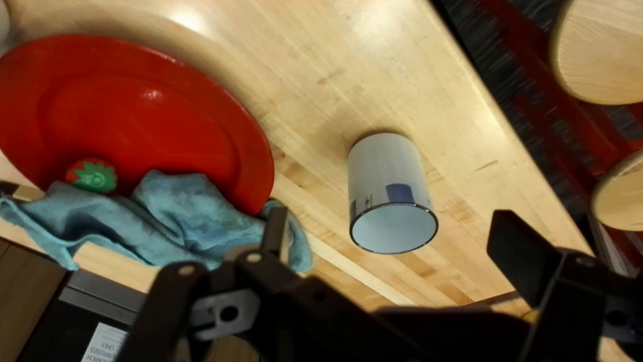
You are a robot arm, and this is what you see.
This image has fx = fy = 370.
The range from the camera to the round red plate at (136, 110) is 336 mm.
The depth gap between point (287, 245) and the farther point (401, 195) is 147 mm.
The distance from the camera to point (566, 160) is 1451 mm.
Seen from the camera, point (477, 61) lies at a depth of 1385 mm.
The crumpled blue-green cloth towel at (191, 221) is at a depth of 397 mm.
The estimated depth of point (193, 193) from the camera is 377 mm.
